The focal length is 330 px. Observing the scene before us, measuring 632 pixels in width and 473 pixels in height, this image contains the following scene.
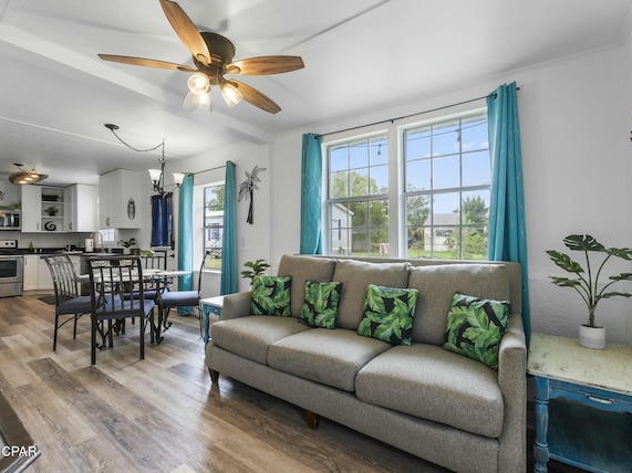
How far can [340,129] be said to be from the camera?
146 inches

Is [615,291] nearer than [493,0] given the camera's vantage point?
No

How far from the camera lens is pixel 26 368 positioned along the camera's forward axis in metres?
2.89

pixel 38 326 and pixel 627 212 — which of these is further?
pixel 38 326

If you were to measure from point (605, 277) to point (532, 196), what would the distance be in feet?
2.45

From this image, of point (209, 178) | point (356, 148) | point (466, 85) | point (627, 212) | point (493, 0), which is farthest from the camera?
point (209, 178)

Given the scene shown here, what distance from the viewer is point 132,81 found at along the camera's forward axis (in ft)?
8.88

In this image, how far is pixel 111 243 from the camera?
22.1 feet

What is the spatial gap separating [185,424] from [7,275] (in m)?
6.87

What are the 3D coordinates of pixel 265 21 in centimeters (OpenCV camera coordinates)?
(-32, -135, 203)

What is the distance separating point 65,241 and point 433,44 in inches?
362

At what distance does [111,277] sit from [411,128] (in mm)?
3293

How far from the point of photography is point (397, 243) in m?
3.32

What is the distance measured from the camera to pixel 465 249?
9.96 feet

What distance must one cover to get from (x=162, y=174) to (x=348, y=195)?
239 centimetres

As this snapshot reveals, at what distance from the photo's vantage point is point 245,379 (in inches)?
94.8

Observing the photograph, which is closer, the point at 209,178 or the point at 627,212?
the point at 627,212

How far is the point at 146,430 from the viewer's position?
1994 mm

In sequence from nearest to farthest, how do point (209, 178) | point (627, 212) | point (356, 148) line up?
point (627, 212)
point (356, 148)
point (209, 178)

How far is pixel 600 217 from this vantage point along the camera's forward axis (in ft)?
7.77

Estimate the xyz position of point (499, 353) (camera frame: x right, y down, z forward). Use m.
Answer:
(0.93, 0.59, 1.66)

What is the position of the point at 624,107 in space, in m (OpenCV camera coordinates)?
(2.14, -0.90, 2.29)

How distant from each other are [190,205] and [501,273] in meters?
4.49
